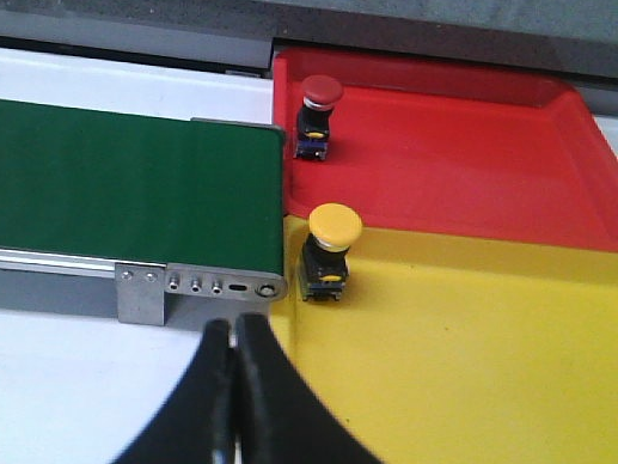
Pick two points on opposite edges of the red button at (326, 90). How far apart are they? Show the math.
True size ≈ 3.4 cm
Endpoints: (304, 90), (342, 90)
Apparent size = 342 − 304 = 38 px
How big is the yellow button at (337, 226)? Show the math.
True size ≈ 3.6 cm
Endpoints: (318, 207), (353, 242)
Apparent size = √((353 − 318)² + (242 − 207)²) = 49 px
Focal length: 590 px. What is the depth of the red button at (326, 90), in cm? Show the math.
Distance from the camera = focal length × true size ÷ apparent size = 590 × 3.4 ÷ 38 = 52.8 cm
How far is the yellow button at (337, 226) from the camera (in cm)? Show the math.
Distance from the camera = focal length × true size ÷ apparent size = 590 × 3.6 ÷ 49 = 43.3 cm
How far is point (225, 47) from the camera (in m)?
0.639
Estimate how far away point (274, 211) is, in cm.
42.4
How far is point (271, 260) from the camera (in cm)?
39.2
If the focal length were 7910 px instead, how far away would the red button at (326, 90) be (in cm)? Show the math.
Distance from the camera = focal length × true size ÷ apparent size = 7910 × 3.4 ÷ 38 = 707.7 cm
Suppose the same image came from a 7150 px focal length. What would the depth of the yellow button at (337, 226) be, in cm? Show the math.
Distance from the camera = focal length × true size ÷ apparent size = 7150 × 3.6 ÷ 49 = 525.3 cm
